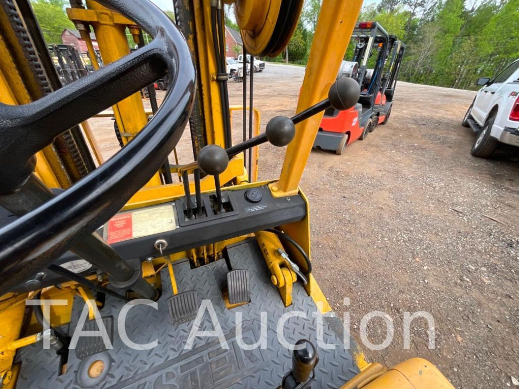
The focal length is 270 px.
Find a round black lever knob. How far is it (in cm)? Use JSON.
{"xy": [303, 360], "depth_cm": 50.7}
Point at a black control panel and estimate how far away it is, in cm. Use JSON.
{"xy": [185, 229], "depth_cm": 65.8}
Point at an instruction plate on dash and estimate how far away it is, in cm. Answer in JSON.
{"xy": [140, 223], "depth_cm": 65.3}
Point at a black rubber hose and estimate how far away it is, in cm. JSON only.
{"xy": [297, 247], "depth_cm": 83.0}
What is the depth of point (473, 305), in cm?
113.7
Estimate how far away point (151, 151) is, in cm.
26.1
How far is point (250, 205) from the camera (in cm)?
72.3
